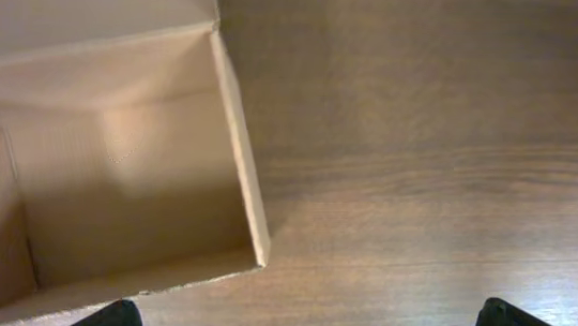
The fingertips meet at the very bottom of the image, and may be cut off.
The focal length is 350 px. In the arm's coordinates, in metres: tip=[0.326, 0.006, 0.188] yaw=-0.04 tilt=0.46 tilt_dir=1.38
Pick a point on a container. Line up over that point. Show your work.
Container: pixel (128, 216)
Going straight down, the gripper lands at: (292, 233)
Gap right in the picture ~ -0.134 m
Gap up in the picture ~ 0.014 m
Picture right, in the arm's axes = (cos(yaw), sin(yaw)) = (cos(-0.04), sin(-0.04)) = (0.999, -0.040)
Picture up, in the arm's axes = (-sin(yaw), cos(yaw)) = (0.040, 0.999)
Move = gap right * picture right + gap up * picture up = -0.134 * (0.999, -0.040) + 0.014 * (0.040, 0.999) = (-0.133, 0.019) m
Goal = tip + move = (0.326, 0.006) + (-0.133, 0.019) = (0.193, 0.025) m
Length of the move = sqrt((-0.133)**2 + 0.019**2) = 0.134 m
Lined up before the move (within 0.02 m)? 0.134 >= 0.02, so no
